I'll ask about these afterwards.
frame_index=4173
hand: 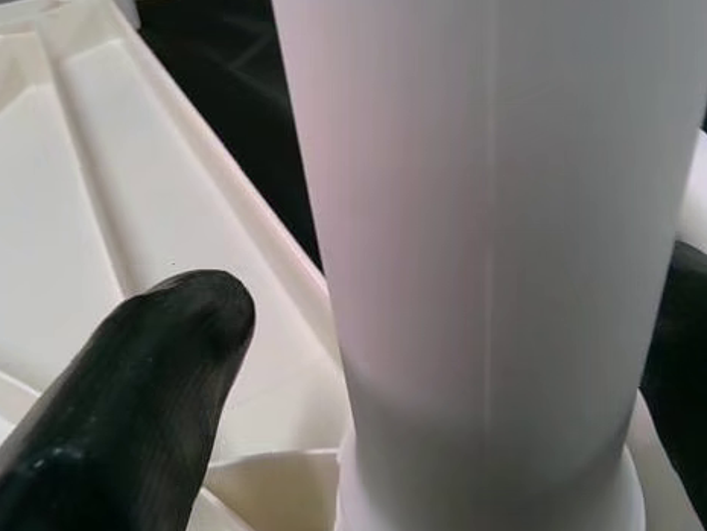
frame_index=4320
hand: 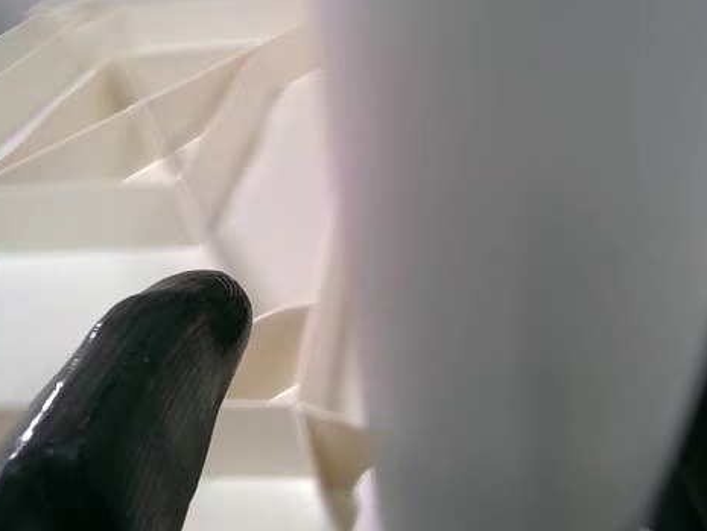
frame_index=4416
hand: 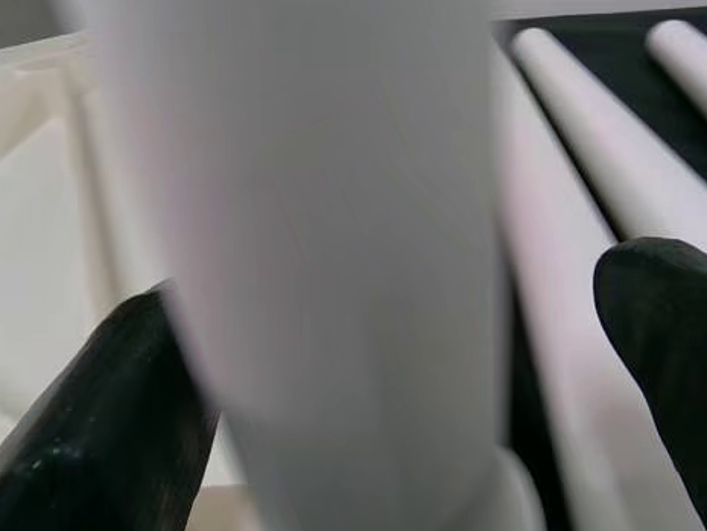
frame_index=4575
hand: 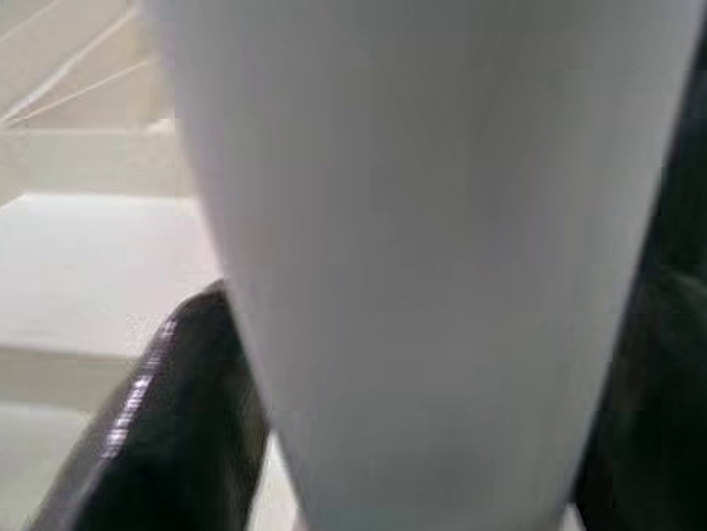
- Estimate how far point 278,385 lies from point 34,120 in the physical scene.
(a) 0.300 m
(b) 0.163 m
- (a) 0.300 m
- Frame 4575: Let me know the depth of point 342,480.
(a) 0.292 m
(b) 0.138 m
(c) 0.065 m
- (c) 0.065 m
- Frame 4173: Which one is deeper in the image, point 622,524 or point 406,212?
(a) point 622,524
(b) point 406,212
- (a) point 622,524
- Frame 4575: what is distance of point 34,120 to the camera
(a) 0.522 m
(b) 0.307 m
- (b) 0.307 m
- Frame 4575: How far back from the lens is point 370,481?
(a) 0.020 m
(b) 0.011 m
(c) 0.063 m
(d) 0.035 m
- (c) 0.063 m
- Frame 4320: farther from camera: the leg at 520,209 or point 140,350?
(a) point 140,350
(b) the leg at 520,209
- (a) point 140,350
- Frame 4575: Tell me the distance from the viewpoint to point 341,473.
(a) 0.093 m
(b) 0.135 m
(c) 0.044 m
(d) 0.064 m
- (d) 0.064 m
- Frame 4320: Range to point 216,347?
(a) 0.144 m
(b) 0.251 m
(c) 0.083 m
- (c) 0.083 m
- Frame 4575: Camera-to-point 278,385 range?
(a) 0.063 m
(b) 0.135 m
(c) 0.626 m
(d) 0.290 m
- (a) 0.063 m
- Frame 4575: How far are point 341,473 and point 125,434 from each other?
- 0.022 m
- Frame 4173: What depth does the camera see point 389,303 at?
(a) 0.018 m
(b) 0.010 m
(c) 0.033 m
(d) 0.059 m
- (d) 0.059 m
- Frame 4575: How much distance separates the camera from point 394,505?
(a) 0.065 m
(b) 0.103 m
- (a) 0.065 m
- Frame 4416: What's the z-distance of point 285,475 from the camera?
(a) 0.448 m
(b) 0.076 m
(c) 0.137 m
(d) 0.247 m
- (b) 0.076 m
